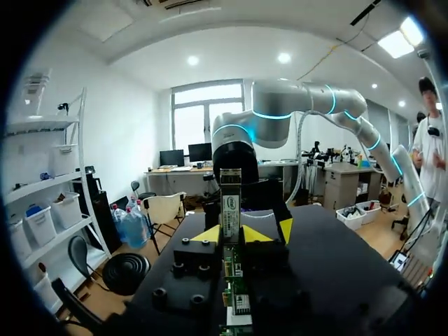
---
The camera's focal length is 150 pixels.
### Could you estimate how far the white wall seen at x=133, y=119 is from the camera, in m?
In camera coordinates, the white wall seen at x=133, y=119 has a depth of 2.15 metres.

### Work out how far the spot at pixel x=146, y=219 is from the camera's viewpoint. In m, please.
Relative to the camera, the spot at pixel x=146, y=219 sits at a depth of 1.47 metres.

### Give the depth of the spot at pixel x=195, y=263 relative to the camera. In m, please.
Relative to the camera, the spot at pixel x=195, y=263 sits at a depth of 0.07 metres.

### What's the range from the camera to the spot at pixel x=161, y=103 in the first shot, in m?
Seen from the camera, the spot at pixel x=161, y=103 in the first shot lies at a depth of 2.98 metres.

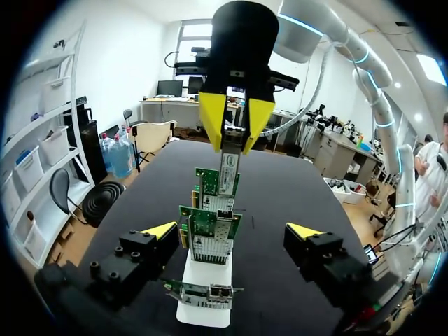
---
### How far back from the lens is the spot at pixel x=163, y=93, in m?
Measured from the camera, the spot at pixel x=163, y=93 is 2.56 metres away.

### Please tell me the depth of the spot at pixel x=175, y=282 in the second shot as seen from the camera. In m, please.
From where the picture was taken, the spot at pixel x=175, y=282 in the second shot is about 0.08 metres away.

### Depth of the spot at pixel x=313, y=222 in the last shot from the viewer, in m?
The spot at pixel x=313, y=222 in the last shot has a depth from the camera of 0.34 metres.

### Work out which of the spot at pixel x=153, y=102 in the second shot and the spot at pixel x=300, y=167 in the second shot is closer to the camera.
Checking the spot at pixel x=153, y=102 in the second shot against the spot at pixel x=300, y=167 in the second shot, the one with less depth is the spot at pixel x=300, y=167 in the second shot.

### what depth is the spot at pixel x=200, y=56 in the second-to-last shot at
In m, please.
The photo places the spot at pixel x=200, y=56 in the second-to-last shot at a depth of 1.77 metres.

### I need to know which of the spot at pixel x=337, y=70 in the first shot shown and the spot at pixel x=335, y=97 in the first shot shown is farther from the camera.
Of the spot at pixel x=337, y=70 in the first shot shown and the spot at pixel x=335, y=97 in the first shot shown, the one farther from the camera is the spot at pixel x=337, y=70 in the first shot shown.

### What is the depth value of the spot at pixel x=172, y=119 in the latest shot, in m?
Seen from the camera, the spot at pixel x=172, y=119 in the latest shot lies at a depth of 2.84 metres.

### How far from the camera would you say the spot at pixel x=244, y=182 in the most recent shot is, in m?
The z-distance from the camera to the spot at pixel x=244, y=182 in the most recent shot is 0.44 metres.

